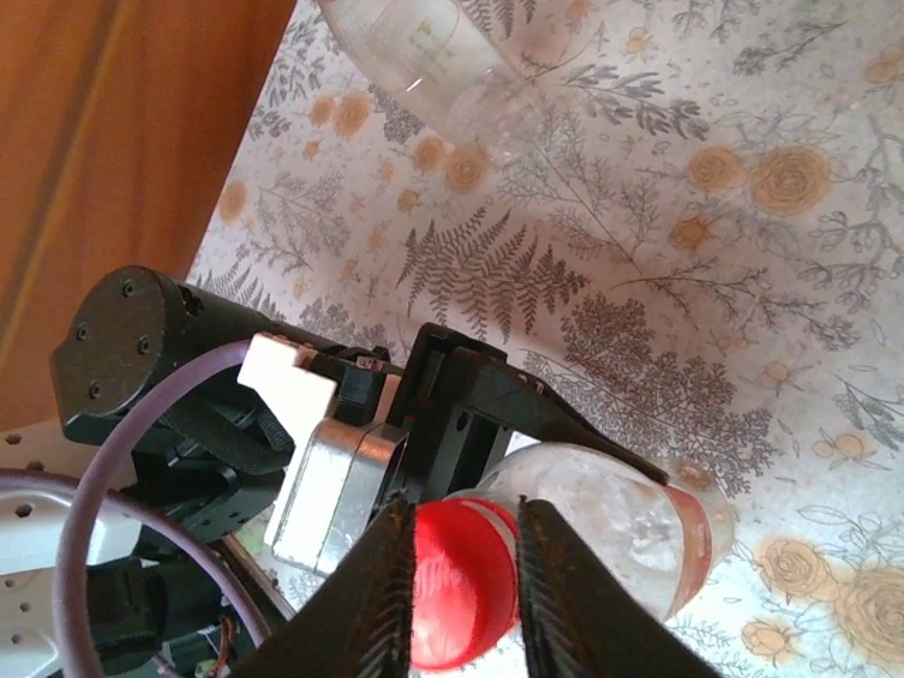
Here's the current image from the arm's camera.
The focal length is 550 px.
Prompt: If the two were slid sideways, each keeping its distance from the camera, until they overlapped in the picture, which of the red cap @ (466, 586) or the bottle @ (418, 50) would be on top?
Response: The red cap

Prompt: If the robot must leave behind whichever item appears nearer the top of the photo, which of the bottle @ (418, 50) or the red cap @ (466, 586) does it take?
Response: The red cap

